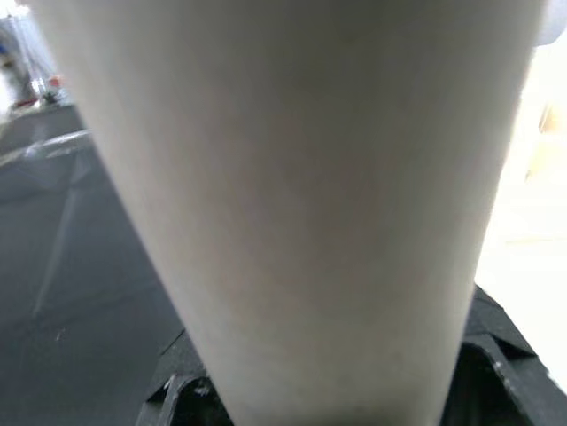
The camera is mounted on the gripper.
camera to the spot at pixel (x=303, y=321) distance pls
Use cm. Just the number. 5.0
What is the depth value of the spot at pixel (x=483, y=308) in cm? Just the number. 6.7
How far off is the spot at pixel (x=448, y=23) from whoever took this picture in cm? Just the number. 3.6
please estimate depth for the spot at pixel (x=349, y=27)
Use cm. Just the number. 3.5
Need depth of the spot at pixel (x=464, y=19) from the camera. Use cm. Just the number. 3.7
